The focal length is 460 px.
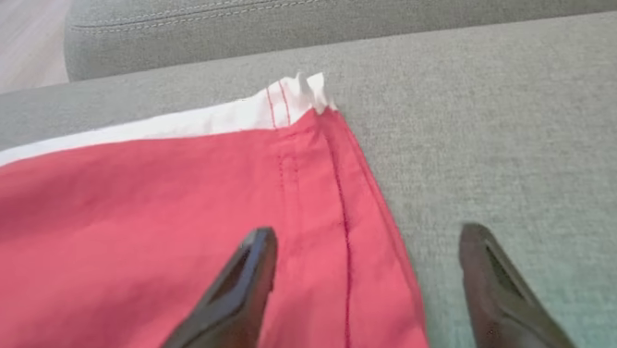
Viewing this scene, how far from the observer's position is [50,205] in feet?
0.565

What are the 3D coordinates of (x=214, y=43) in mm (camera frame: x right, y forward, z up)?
(-72, 373, 101)

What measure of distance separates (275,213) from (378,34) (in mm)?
232

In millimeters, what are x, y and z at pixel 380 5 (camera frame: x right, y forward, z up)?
(52, 335, 122)

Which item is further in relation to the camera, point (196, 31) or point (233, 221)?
point (196, 31)

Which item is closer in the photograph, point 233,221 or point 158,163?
point 233,221

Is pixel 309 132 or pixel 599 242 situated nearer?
pixel 599 242

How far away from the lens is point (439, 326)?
4.34 inches

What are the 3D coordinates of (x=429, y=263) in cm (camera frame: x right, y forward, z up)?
(3.4, 12.3, -2.5)

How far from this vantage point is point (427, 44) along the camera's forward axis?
20.9 centimetres

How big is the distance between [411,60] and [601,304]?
130mm

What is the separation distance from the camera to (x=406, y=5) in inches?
13.02

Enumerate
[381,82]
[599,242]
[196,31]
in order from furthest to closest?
[196,31] > [381,82] > [599,242]

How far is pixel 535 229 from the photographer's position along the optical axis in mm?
123

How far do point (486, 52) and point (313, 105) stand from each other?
8.0 centimetres

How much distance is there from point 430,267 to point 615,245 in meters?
0.050

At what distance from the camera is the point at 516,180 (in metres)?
0.137

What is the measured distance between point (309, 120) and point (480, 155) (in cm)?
6.5

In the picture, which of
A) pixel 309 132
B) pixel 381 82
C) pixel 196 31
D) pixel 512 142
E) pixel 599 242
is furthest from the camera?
pixel 196 31

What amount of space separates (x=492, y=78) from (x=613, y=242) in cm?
8.6

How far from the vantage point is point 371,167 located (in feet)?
0.515

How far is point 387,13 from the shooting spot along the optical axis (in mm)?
335

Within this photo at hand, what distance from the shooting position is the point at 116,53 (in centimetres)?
40.1
